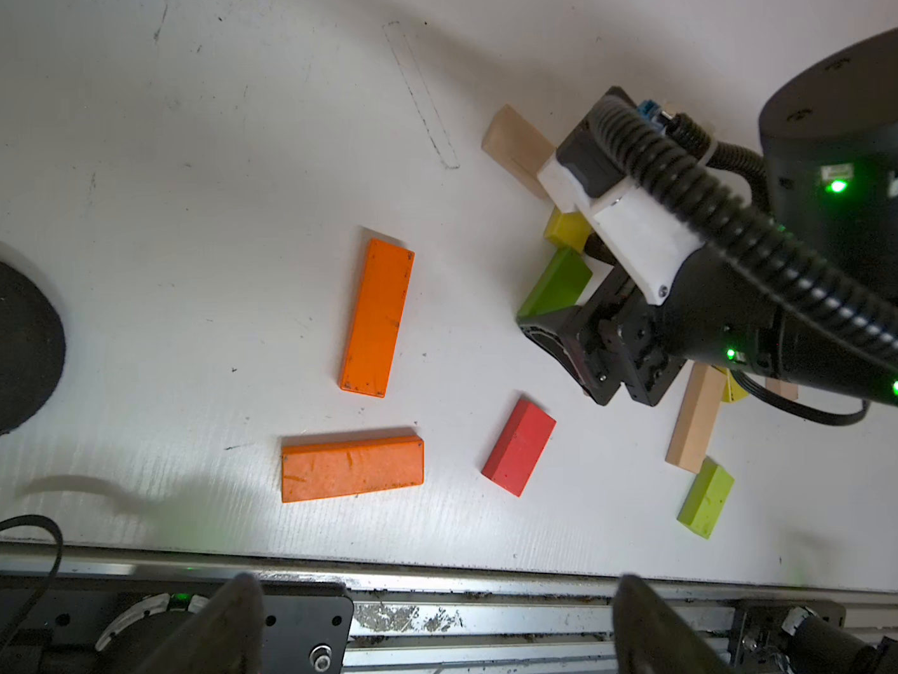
The side offset from the fingertips to the lime green block at (714, 481) works out to 25.3 cm right.
The approach-axis offset between the TCP and the lime green block at (714, 481) is 23.5 cm.
